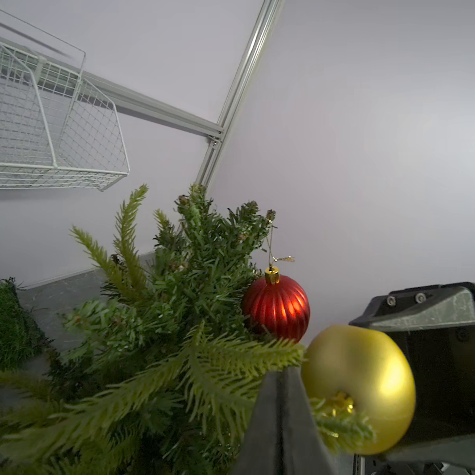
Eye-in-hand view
Q1. Should the hand be moved left or right to match up with the matte gold ornament at (364, 382)?
A1. Right

Q2. how far forward must the claw go to be level with the ribbed red ornament at (275, 306)
A2. 90 millimetres

Q3. Checking: how far is the matte gold ornament at (364, 382) from my camera right now?
A3. 106 millimetres

